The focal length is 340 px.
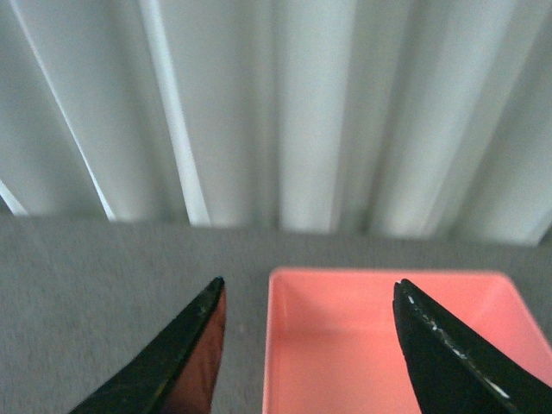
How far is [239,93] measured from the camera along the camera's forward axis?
1.407 feet

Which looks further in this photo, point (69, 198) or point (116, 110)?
point (69, 198)

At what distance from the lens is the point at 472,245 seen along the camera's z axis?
56.2cm

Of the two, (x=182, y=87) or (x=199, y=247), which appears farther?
(x=199, y=247)

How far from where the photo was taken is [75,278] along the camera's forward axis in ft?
1.76

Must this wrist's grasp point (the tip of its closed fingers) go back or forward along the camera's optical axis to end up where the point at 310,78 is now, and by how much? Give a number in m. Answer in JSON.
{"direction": "forward", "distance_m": 0.294}

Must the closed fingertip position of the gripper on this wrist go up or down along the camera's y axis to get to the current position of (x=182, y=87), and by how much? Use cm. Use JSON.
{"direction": "up", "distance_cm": 16.5}

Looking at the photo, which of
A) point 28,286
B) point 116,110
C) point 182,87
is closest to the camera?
point 182,87

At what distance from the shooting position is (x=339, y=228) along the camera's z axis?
0.54m

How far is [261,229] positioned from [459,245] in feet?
1.09

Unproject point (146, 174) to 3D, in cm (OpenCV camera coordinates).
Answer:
(-19.7, -5.5, 51.9)

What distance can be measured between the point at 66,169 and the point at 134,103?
174 millimetres

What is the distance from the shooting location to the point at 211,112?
1.402ft

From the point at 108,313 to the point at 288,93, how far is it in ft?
1.28

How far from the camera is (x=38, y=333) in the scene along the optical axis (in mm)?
456

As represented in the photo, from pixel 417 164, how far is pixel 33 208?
587 millimetres

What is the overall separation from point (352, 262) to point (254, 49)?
337 mm

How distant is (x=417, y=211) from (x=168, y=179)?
37.4 cm

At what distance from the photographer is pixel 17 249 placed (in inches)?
22.97

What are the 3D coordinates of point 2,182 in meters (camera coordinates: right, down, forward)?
(-0.413, -0.043, 0.512)

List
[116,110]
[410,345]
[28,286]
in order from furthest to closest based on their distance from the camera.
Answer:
[28,286] > [116,110] > [410,345]

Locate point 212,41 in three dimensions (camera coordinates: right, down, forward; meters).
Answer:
(-0.071, -0.190, 0.382)

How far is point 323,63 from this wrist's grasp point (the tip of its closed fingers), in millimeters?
339

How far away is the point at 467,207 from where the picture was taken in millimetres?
518

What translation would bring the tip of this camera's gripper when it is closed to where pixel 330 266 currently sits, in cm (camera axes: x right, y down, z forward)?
(7.6, 6.3, 43.3)

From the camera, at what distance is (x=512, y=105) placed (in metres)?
0.42

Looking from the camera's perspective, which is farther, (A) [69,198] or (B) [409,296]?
(A) [69,198]
